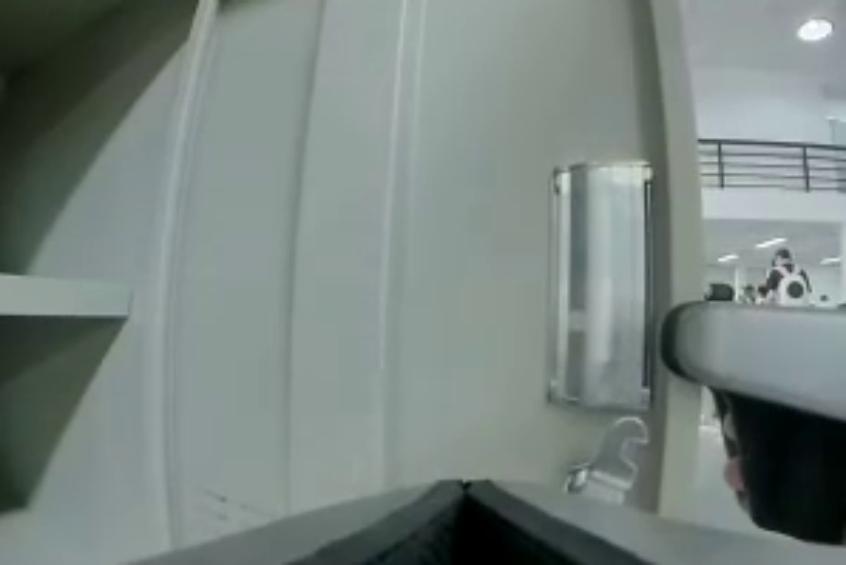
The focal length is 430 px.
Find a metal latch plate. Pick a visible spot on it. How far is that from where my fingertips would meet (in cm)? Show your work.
Where the fingertips would meet: pixel (484, 473), depth ≈ 11.0 cm
Metal latch plate: pixel (603, 285), depth ≈ 14.4 cm
Forward = object depth - fingertip depth = 14.4 - 11.0 = 3.4 cm
Right of the fingertips ≈ 4.3 cm
Down from the fingertips ≈ -5.0 cm
Total distance = sqrt(forward^2 + right^2 + down^2) = sqrt(3.4^2 + 4.3^2 + (-5.0)^2) = 7.4 cm
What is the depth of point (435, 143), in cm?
17.7
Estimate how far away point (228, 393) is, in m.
0.201
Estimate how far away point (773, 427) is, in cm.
12.3
